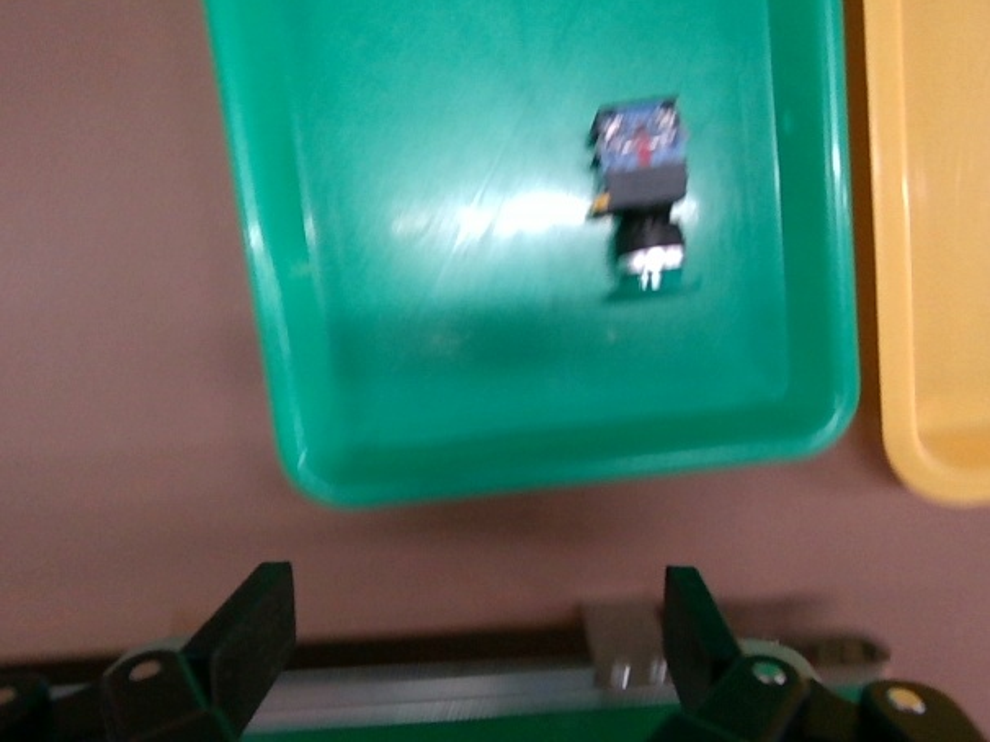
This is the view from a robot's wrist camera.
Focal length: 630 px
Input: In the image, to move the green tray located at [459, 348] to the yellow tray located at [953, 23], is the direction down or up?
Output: Up.
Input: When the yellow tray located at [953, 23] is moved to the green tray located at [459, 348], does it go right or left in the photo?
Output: Left.
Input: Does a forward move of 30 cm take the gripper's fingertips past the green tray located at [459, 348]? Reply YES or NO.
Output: YES.
